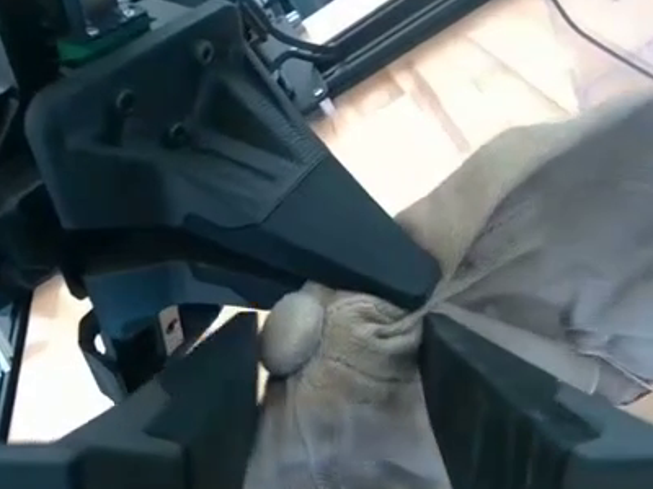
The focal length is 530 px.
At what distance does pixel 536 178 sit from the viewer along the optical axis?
104 millimetres

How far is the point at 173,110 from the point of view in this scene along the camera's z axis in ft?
0.367

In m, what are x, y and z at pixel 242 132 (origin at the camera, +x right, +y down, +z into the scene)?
(-0.018, -0.024, 0.114)

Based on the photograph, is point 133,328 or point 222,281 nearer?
point 222,281

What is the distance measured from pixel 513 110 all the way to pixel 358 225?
35.2 cm

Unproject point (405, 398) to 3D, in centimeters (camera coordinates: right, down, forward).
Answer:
(1.5, 3.0, 10.5)

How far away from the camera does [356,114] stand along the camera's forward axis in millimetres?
504

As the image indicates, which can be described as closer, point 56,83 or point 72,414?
point 56,83

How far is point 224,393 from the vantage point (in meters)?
0.072

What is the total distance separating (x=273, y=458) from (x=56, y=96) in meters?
0.079

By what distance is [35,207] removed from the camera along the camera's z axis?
11.6 centimetres

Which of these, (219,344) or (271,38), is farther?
(271,38)

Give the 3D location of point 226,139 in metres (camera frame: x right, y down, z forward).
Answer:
(-0.022, -0.023, 0.114)

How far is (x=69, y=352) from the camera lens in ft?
1.631

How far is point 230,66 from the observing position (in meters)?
0.119

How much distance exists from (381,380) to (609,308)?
5.6 centimetres

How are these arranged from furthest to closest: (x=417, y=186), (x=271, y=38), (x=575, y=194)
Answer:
(x=271, y=38) → (x=417, y=186) → (x=575, y=194)

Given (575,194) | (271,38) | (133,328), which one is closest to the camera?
(575,194)

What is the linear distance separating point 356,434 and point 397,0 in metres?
0.536

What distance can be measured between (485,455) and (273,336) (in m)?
0.042

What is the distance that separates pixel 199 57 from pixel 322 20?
572 millimetres

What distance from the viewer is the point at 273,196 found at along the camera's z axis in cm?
10.4

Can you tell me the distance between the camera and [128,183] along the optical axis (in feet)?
0.349
